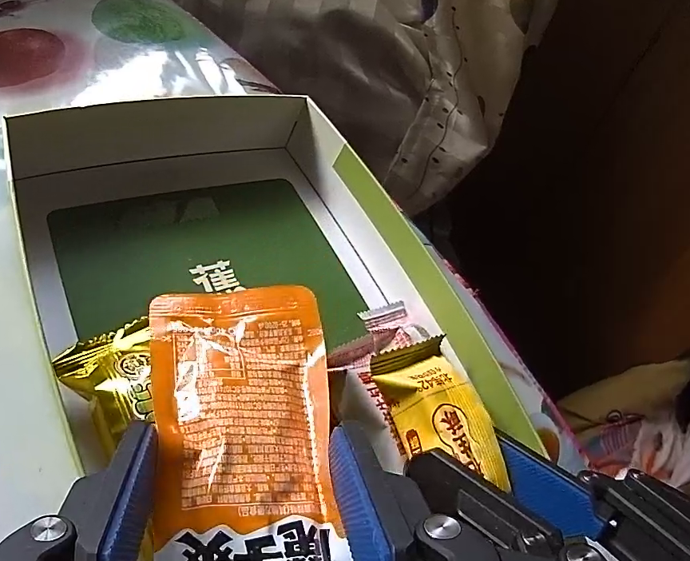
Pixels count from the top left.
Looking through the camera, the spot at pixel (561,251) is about 83.9 centimeters away.
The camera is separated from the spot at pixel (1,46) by 23.3 centimeters.
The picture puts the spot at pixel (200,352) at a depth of 12.9 centimeters.
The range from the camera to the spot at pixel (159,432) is 11.5 centimeters.
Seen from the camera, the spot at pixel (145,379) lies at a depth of 13.1 centimeters.
